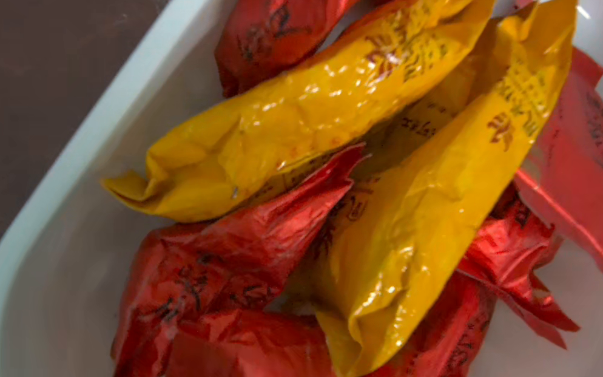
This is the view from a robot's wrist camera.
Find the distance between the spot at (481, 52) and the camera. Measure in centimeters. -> Approx. 12.0 centimeters.
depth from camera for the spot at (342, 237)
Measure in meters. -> Approx. 0.111 meters.
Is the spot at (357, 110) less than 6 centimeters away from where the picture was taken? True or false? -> False.
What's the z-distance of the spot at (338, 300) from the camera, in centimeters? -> Approx. 10.8 centimeters.
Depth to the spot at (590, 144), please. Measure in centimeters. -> Approx. 14.6 centimeters.
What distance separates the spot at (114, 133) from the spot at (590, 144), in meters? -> Approx. 0.148 meters.
